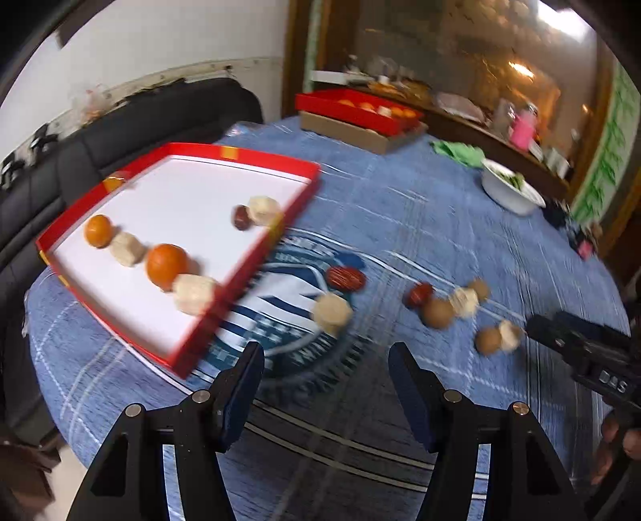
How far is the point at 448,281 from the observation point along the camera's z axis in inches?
8.10

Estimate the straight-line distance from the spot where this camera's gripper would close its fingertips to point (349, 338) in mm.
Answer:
37

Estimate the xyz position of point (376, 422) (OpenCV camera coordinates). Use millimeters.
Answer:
(32, 81, 126)

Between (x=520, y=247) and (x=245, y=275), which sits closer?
(x=245, y=275)

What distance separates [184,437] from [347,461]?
0.308 ft

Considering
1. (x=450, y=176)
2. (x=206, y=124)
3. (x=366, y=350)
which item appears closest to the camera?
(x=366, y=350)

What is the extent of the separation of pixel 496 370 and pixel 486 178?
14.51 inches

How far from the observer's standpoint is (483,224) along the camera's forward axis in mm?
289

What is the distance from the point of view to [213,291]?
14.6cm

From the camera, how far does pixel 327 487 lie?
0.320ft

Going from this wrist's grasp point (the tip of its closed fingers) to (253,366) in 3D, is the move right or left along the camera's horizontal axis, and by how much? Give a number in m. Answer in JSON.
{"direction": "left", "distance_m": 0.028}

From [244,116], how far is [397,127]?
1.01 m

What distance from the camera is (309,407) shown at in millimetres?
129

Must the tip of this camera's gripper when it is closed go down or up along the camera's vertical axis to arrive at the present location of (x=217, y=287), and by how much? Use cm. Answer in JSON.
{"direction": "up", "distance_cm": 3.3}

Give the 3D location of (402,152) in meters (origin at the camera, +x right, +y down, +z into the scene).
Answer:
(0.163, -0.266, 0.431)

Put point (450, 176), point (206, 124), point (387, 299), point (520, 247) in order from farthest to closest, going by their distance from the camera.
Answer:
point (206, 124), point (450, 176), point (520, 247), point (387, 299)

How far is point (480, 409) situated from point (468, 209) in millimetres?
331

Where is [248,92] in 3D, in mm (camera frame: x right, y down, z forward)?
(-391, -1015, 969)

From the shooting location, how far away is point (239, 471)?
9.7cm

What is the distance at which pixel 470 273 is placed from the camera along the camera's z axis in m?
0.22

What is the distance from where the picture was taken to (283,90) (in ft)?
3.60

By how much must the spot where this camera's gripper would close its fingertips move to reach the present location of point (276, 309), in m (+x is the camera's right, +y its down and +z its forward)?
(-0.032, -0.017, 0.041)

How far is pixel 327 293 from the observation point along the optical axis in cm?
18.5

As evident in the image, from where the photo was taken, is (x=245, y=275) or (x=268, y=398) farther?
(x=245, y=275)

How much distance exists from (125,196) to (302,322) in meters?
0.29

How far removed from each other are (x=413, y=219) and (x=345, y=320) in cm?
17.2

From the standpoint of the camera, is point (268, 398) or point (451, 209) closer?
point (268, 398)
